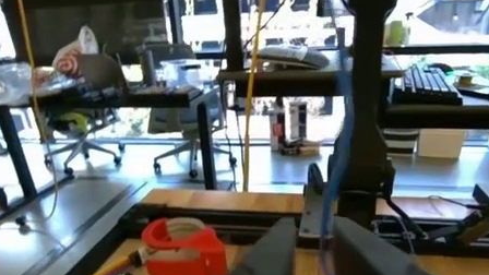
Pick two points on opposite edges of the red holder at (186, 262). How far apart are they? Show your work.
Real span: about 10.4 cm
Edges: (148, 250), (224, 255)
Span in pixels = sqrt((224 - 148)^2 + (255 - 250)^2) = 76 px
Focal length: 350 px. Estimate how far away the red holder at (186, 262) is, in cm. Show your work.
Depth = focal length * real span / span in pixels = 350 * 10.4 / 76 = 47.9 cm
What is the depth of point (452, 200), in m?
0.65
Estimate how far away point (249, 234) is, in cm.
56.3
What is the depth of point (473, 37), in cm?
328.4
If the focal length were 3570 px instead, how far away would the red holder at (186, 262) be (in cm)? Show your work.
Depth = focal length * real span / span in pixels = 3570 * 10.4 / 76 = 488.5 cm
